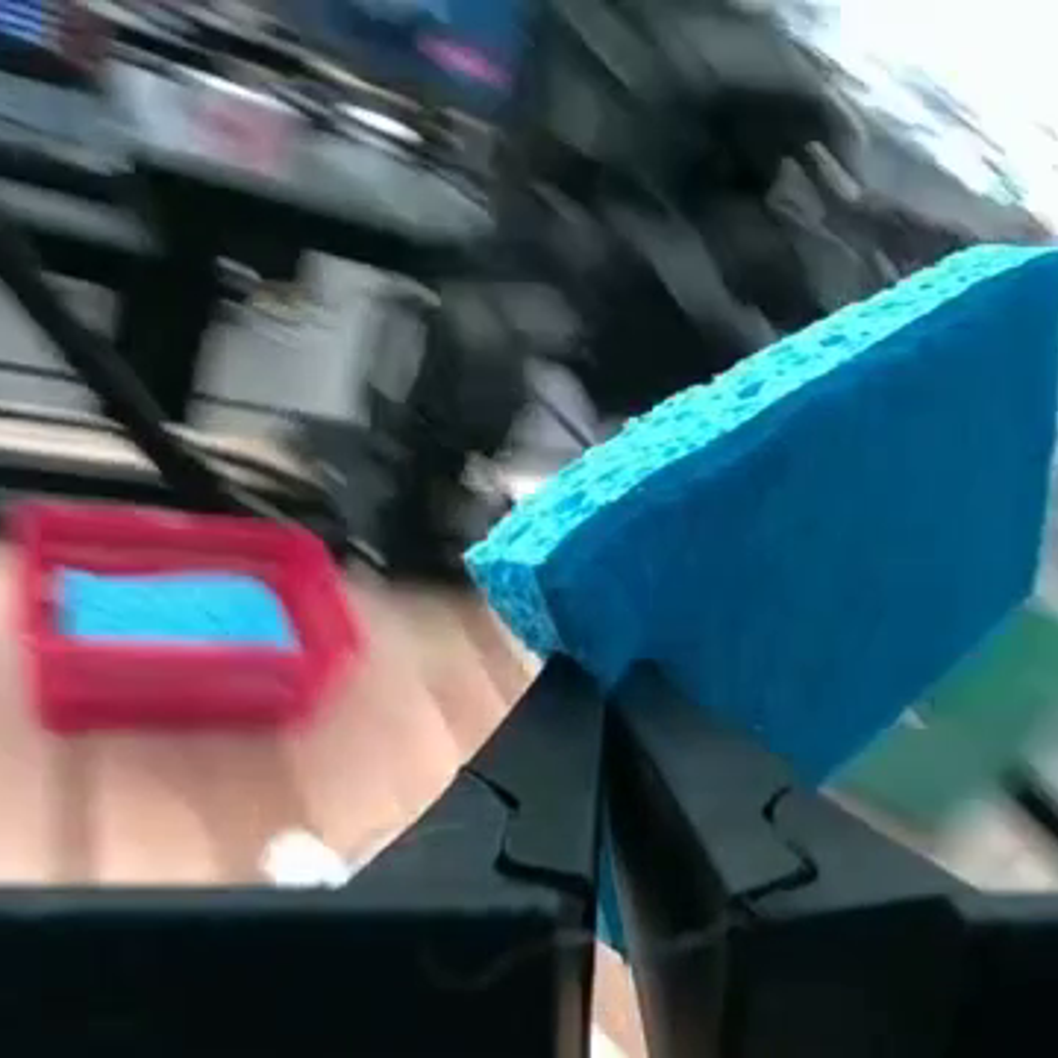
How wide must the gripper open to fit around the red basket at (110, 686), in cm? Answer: around 15.2 cm
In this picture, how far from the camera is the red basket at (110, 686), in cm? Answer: around 41.2 cm
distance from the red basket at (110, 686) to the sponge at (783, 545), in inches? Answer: around 14.4 in
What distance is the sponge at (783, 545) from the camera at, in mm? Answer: around 118 mm
